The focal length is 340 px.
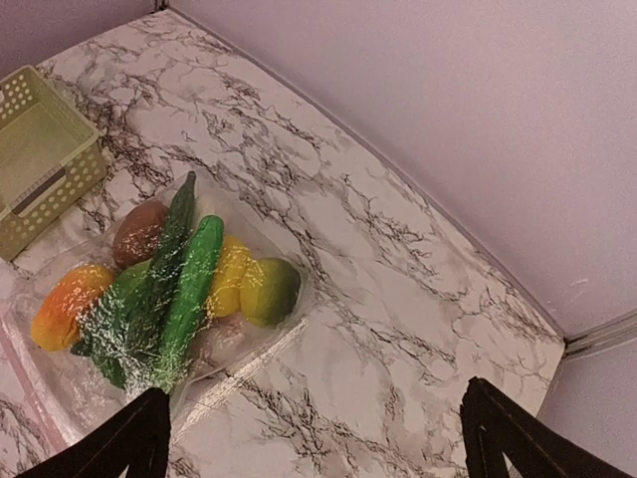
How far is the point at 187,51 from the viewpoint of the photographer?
59.2 centimetres

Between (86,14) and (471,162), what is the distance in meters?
0.880

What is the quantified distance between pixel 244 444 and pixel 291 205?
30.4 centimetres

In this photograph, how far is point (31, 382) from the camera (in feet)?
0.904

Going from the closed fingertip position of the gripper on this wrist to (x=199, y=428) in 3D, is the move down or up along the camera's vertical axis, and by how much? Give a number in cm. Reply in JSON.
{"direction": "down", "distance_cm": 14.8}

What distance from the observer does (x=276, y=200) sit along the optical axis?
1.512 ft

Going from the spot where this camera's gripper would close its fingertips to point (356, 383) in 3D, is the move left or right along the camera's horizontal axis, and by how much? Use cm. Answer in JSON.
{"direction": "right", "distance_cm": 5.2}

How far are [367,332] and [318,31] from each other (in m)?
0.466

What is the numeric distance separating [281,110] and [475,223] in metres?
0.369

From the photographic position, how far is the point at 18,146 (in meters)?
0.408

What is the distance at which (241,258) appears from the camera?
33.9 centimetres

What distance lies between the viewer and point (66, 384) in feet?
0.947

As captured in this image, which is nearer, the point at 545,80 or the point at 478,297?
the point at 545,80

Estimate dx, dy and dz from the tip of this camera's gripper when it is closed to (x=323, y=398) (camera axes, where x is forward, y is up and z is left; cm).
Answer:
(25.7, -12.7, -1.4)

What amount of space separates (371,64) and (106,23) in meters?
0.672

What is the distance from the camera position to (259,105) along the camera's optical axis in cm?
54.8

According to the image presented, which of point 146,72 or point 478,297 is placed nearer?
point 478,297

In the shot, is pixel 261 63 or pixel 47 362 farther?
pixel 261 63

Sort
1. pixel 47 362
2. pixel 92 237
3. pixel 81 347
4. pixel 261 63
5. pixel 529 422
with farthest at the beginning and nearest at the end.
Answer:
1. pixel 261 63
2. pixel 92 237
3. pixel 47 362
4. pixel 81 347
5. pixel 529 422

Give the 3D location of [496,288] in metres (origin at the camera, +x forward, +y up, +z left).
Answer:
(0.471, -0.080, -0.285)

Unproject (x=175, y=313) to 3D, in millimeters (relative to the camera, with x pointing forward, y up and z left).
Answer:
(293, -70, 123)

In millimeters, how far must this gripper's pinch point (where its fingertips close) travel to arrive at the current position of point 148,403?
48

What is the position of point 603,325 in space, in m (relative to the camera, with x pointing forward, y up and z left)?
(0.398, -0.143, -0.471)

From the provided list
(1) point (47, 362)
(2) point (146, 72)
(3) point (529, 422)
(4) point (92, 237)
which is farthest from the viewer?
(2) point (146, 72)

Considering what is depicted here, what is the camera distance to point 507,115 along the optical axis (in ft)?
1.217

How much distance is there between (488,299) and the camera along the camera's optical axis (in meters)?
0.459

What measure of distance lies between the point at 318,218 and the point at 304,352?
17.9cm
